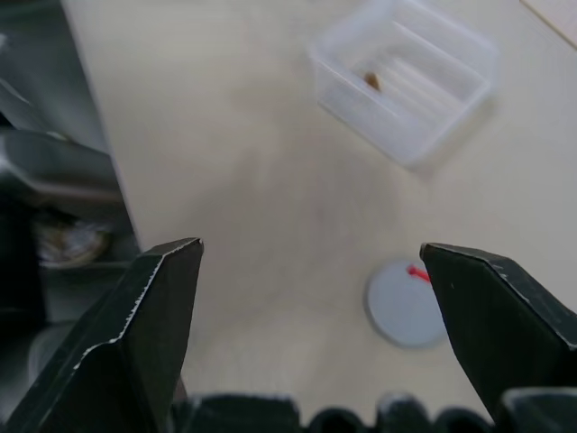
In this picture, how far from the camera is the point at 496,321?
7.0 cm
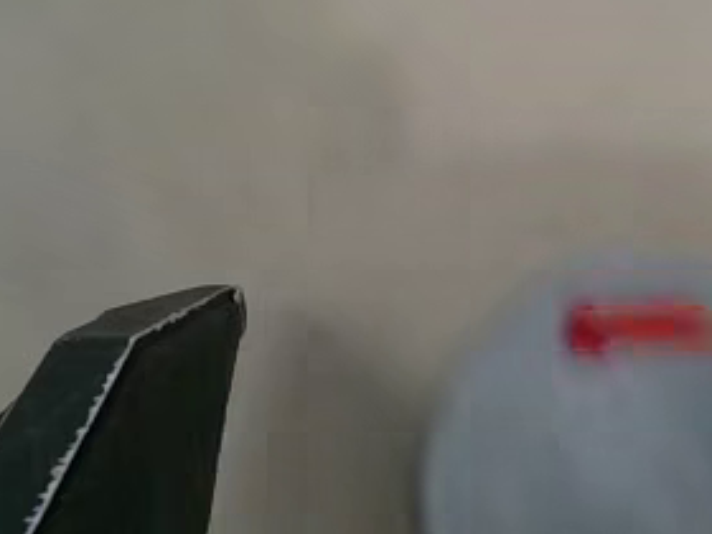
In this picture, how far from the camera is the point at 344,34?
12.8 cm
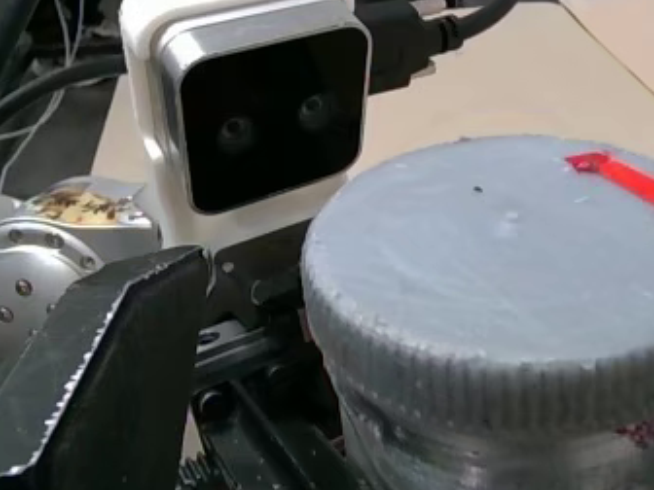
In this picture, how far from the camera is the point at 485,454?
7.8 cm
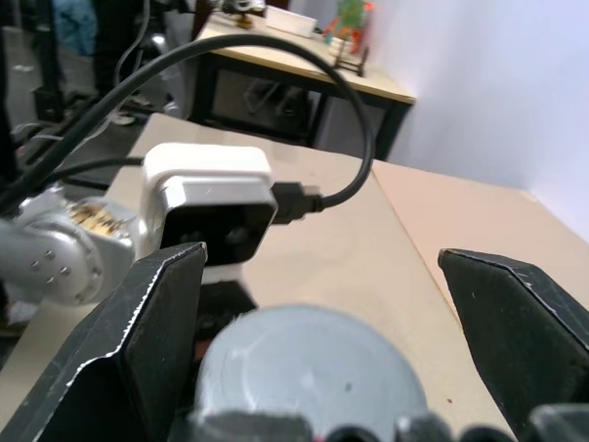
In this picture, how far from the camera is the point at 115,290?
7.0 cm
